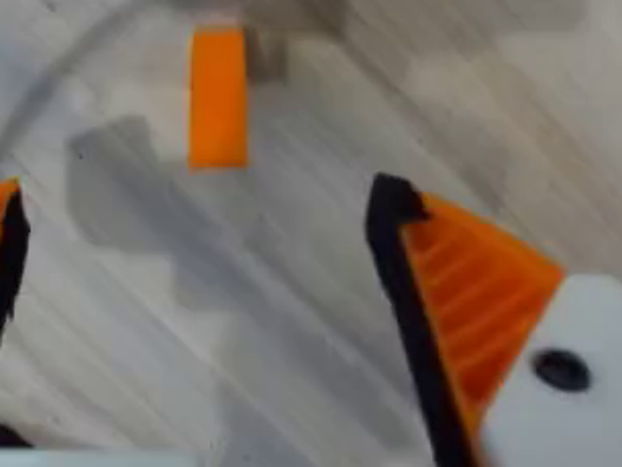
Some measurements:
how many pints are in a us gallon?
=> there are 8 pints in a us gallon.
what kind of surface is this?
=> it's a pale greyish surface that looks like wood, with diagonal grain lines.
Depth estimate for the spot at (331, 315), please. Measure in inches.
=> ~14.1 inches
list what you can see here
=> an orange block, gripper fingers, shadows
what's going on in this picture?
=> a gripper with black and orange fingers is open over a wood-look surface, with a small orange block lying nearby.
